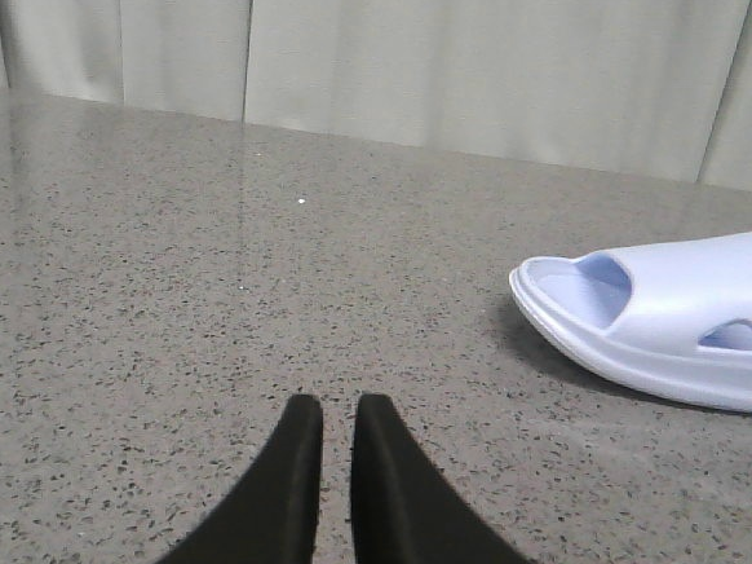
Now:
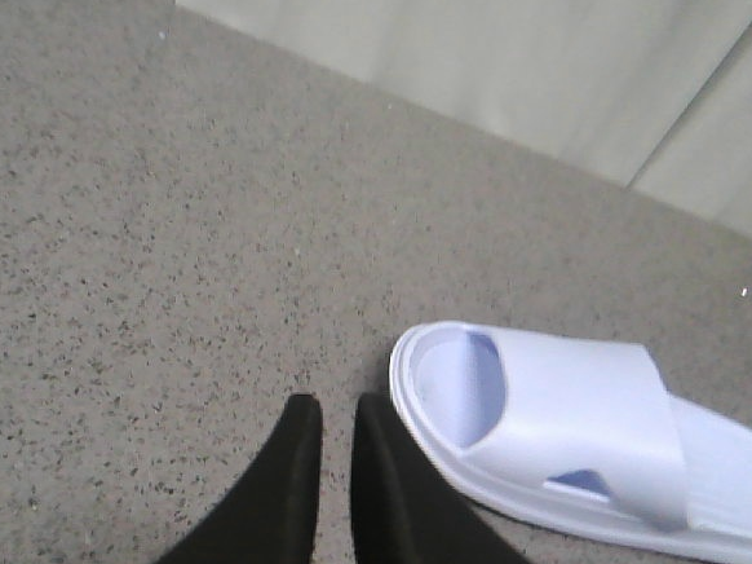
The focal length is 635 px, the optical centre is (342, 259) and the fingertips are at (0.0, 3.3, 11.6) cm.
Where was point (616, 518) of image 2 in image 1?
out of view
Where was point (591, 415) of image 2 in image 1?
[724, 277]
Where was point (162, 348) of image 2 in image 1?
[298, 314]
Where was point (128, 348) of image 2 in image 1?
[270, 315]
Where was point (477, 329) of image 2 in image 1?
[585, 258]
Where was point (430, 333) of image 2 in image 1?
[541, 261]
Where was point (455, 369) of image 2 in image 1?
[575, 290]
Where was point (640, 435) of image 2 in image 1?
out of view
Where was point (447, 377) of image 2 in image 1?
[569, 295]
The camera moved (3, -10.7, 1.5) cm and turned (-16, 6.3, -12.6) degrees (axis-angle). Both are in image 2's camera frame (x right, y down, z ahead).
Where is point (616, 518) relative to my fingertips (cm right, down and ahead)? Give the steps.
Same point in image 1: out of view, so can't triangulate
Depth ≈ 28.1 cm
Right of the camera ≈ 12.0 cm
Down from the camera ≈ 11.3 cm
From the fingertips = (right, down, depth) − fingertips = (12.0, 11.3, 28.1) − (0.0, 3.3, 11.6) = (12.0, 8.0, 16.5) cm
Is that point where the fingertips would close? no
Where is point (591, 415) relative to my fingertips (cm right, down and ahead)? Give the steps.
Same point in image 1: (724, 277)
Lens distortion: small
Without the rotation = (724, 277) rotated by (16, -6.3, 12.6) degrees = (646, 175)
Parallax in y = 175 − 415 = -240 px
Pixels from centre = 175 − 259 = -84 px
Depth = (focal length × move down − pixels from centre × move ahead) ÷ parallax = (635 × (-10.7) − (-84) × 1.5) ÷ (-240) = (-6794.5 − (-126)) ÷ (-240) = -6668.5 ÷ (-240) = 27.8 cm
Right of the camera = (x − centre x) × depth ÷ focal length = (591 − 342) × 27.8 ÷ 635 = 10.9 cm
Down from the camera = (y − centre y) × depth ÷ focal length = (415 − 259) × 27.8 ÷ 635 = 6.8 cm
From the fingertips = (right, down, depth) − fingertips = (10.9, 6.8, 27.8) − (0.0, 3.3, 11.6) = (10.9, 3.5, 16.2) cm
Is that point where the fingertips would close? no
